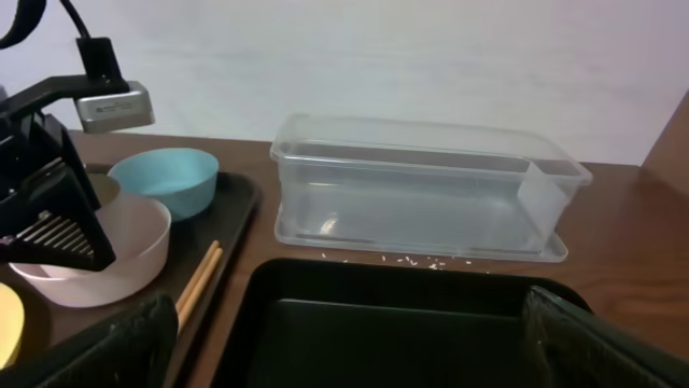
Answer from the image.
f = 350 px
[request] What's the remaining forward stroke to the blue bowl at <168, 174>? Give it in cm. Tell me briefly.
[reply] It's 34.6 cm.
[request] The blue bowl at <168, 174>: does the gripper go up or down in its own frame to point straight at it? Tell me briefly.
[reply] Move down.
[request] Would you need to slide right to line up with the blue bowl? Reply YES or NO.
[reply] NO
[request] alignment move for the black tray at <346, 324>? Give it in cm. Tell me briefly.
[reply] 0.3 cm to the right and 15.1 cm down, roughly.
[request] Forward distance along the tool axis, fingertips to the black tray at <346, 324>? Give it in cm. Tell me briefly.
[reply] Estimated 14.9 cm.
